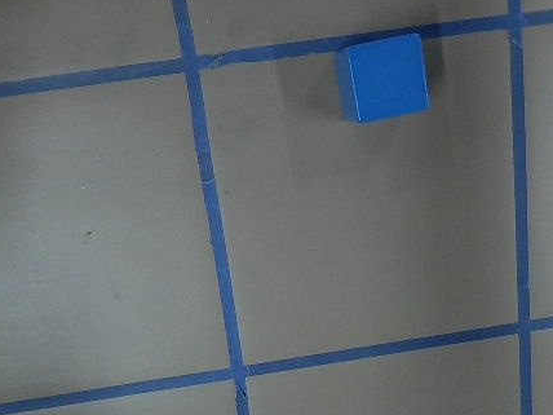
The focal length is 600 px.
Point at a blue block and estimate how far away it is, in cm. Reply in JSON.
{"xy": [381, 73], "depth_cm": 39.5}
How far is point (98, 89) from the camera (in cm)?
42.6
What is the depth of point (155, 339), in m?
0.474
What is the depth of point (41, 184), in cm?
43.8
